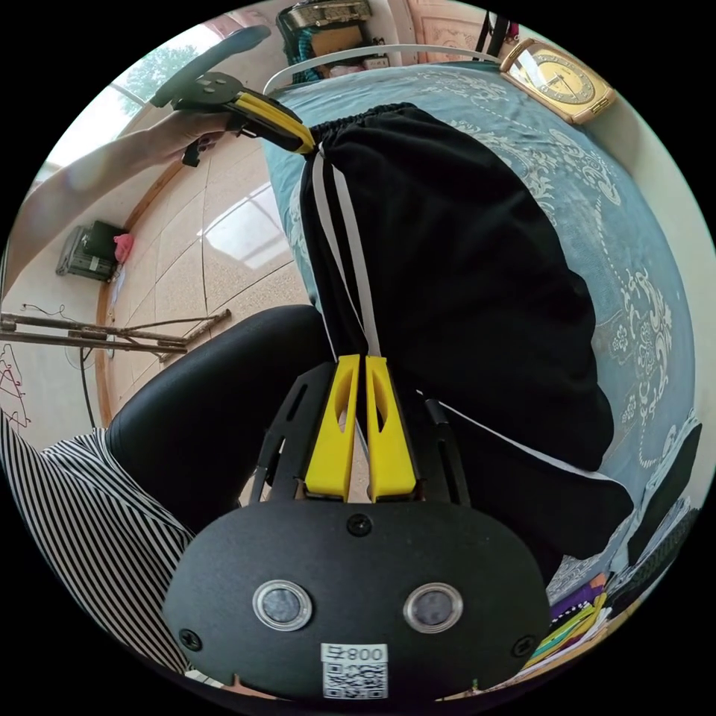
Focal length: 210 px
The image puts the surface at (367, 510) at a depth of 2 inches.
